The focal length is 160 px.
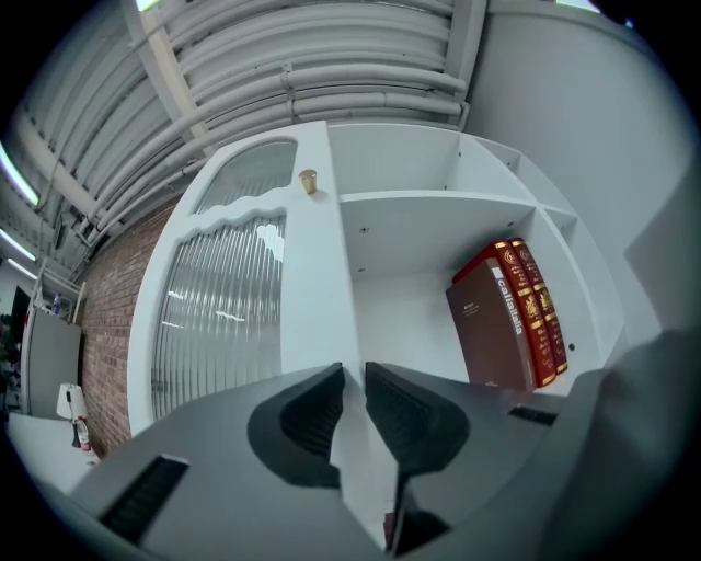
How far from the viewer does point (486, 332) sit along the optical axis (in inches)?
10.16

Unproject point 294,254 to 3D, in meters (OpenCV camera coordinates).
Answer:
(-0.053, -0.024, 0.145)

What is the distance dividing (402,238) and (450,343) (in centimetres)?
27.3

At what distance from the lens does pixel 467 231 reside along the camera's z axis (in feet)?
0.890

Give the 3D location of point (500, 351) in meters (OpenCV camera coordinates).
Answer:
(0.264, 0.126, 0.224)

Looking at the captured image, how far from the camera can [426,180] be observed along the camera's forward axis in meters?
0.480

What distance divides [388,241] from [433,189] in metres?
0.415

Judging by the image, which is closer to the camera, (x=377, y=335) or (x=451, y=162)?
(x=377, y=335)

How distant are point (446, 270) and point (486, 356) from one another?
235 mm

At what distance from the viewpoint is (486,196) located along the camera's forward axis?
203mm

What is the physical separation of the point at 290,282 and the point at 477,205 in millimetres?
287

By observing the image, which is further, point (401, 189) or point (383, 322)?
point (401, 189)

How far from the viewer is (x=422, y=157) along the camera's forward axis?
407 mm

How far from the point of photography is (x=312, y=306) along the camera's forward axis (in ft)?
0.428

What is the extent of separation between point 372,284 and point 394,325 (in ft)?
0.366

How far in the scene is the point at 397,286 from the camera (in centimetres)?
40.0

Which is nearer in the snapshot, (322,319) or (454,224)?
(322,319)

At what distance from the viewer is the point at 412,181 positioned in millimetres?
481

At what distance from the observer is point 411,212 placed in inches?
8.61

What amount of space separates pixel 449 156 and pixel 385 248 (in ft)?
1.395

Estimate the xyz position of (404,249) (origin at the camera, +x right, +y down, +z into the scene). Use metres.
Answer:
(0.100, -0.060, 0.303)

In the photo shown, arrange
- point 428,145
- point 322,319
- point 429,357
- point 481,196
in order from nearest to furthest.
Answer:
point 322,319
point 481,196
point 429,357
point 428,145

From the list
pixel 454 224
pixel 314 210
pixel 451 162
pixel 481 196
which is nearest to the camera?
pixel 314 210
